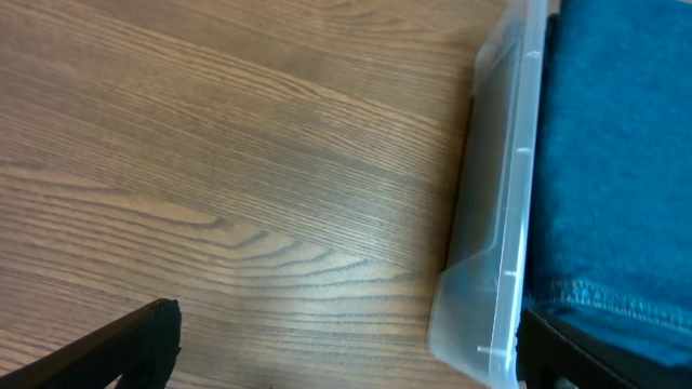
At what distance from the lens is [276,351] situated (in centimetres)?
28.0

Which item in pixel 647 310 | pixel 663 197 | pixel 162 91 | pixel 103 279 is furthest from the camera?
pixel 162 91

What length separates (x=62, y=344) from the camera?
0.832 ft

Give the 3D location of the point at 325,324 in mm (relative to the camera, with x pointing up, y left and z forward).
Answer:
(-108, 18, 293)

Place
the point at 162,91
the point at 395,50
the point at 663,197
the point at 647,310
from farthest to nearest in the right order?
the point at 395,50 > the point at 162,91 > the point at 663,197 > the point at 647,310

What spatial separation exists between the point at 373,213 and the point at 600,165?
179 mm

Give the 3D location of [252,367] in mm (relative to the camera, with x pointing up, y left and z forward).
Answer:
(-135, 74, 273)

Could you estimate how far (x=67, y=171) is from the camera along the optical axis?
289 mm

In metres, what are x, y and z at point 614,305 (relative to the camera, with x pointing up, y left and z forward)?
(-0.063, -0.152, 0.197)

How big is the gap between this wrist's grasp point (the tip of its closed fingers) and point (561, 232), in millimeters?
180

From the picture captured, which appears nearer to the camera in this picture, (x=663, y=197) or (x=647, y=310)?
(x=647, y=310)

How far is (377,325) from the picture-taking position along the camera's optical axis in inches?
11.86

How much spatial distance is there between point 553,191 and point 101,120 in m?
0.366

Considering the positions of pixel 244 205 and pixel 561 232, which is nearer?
pixel 561 232

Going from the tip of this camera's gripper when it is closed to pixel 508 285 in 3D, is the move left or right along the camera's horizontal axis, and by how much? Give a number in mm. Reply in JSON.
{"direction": "right", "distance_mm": 92}

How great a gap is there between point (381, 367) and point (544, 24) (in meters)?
0.300

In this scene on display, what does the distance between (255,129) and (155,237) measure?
129 mm

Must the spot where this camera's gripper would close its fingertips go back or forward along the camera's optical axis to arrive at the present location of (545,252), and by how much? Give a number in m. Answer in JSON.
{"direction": "forward", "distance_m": 0.121}

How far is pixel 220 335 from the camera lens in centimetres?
27.6

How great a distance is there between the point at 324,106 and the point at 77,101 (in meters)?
0.222

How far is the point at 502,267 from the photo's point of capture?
0.202m

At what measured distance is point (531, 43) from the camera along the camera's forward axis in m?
0.253

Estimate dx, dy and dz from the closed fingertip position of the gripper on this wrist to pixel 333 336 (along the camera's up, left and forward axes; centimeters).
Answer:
(-8.4, 1.1, 19.7)

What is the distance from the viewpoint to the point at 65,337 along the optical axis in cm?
25.5

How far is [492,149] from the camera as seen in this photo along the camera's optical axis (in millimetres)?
298

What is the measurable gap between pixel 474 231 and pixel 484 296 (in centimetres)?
7.0
